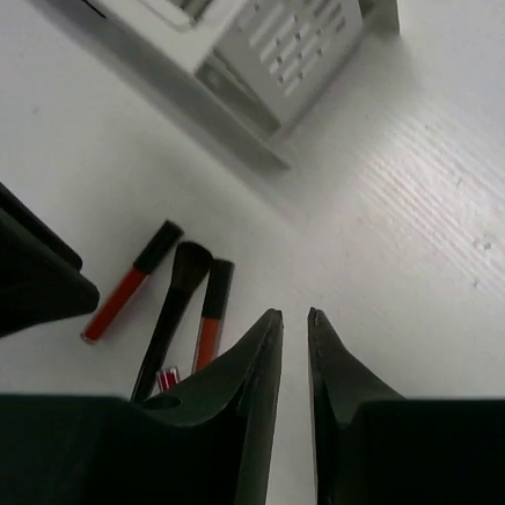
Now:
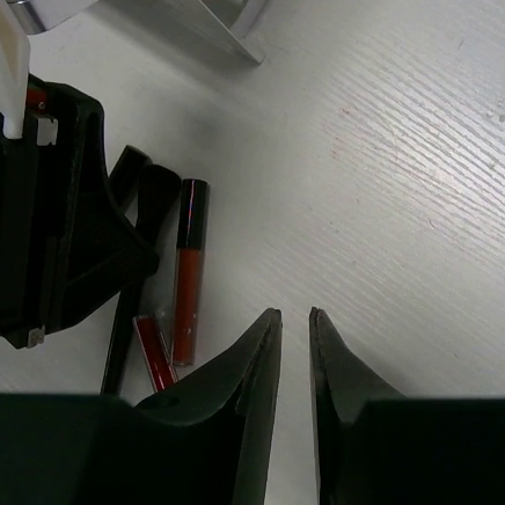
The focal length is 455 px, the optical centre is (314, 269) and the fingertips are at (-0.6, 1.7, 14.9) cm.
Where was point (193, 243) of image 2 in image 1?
[215, 313]
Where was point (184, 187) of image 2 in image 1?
[213, 266]
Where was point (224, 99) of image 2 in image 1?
[258, 195]
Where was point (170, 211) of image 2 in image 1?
[200, 286]
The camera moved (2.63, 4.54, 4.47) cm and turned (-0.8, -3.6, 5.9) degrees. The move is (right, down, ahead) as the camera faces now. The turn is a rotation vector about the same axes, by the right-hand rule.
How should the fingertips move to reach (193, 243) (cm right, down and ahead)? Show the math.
Match in image 1: (215, 313)
Lens distortion: small
Without the rotation = (215, 313) rotated by (0.8, 3.6, -5.9) degrees = (249, 315)
Disparity in y = 315 - 243 = 72 px
Pixels from centre = 315 - 269 = 46 px
Depth = (focal length * move down - pixels from centre * move ahead) / disparity = (455 * 4.54 - 46 * 4.47) / 72 = (2065.7 - 205.62) / 72 = 1860.08 / 72 = 25.8 cm
Right of the camera = (x - centre x) * depth / focal length = (193 - 314) * 25.8 / 455 = -6.9 cm
Down from the camera = (y - centre y) * depth / focal length = (243 - 269) * 25.8 / 455 = -1.5 cm
Offset = (right, down, depth) - fingertips = (-6.9, -1.5, 25.8) - (-0.6, 1.7, 14.9) = (-6.3, -3.2, 10.9) cm
Between the fingers? no
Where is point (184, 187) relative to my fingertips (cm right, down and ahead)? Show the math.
Match in image 1: (213, 266)
Lens distortion: small
Without the rotation = (213, 266) rotated by (0.8, 3.6, -5.9) degrees = (242, 269)
Disparity in y = 269 - 187 = 82 px
Pixels from centre = 269 - 269 = 0 px
Depth = (focal length * move down - pixels from centre * move ahead) / disparity = (455 * 4.54 - 0 * 4.47) / 82 = (2065.7 - 0) / 82 = 2065.7 / 82 = 25.2 cm
Right of the camera = (x - centre x) * depth / focal length = (184 - 314) * 25.2 / 455 = -7.2 cm
Down from the camera = (y - centre y) * depth / focal length = (187 - 269) * 25.2 / 455 = -4.5 cm
Offset = (right, down, depth) - fingertips = (-7.2, -4.5, 25.2) - (-0.6, 1.7, 14.9) = (-6.6, -6.2, 10.3) cm
Between the fingers? no
